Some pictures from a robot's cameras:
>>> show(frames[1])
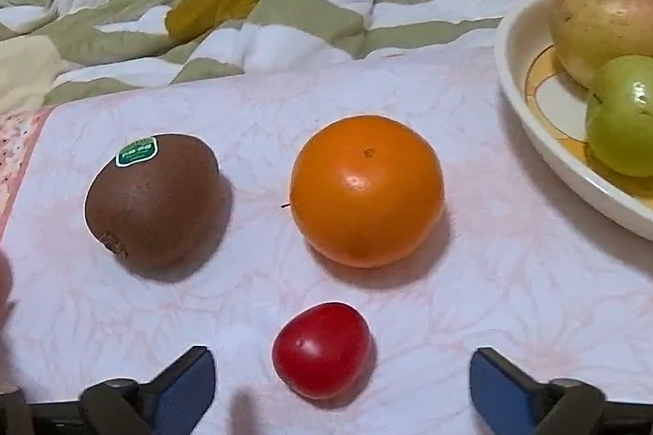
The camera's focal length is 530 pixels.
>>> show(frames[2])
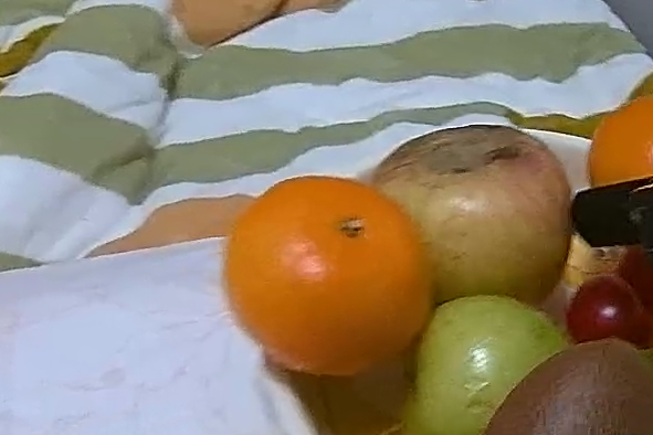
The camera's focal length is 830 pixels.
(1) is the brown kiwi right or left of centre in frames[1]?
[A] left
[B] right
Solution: A
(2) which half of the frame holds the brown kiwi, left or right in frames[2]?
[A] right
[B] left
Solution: A
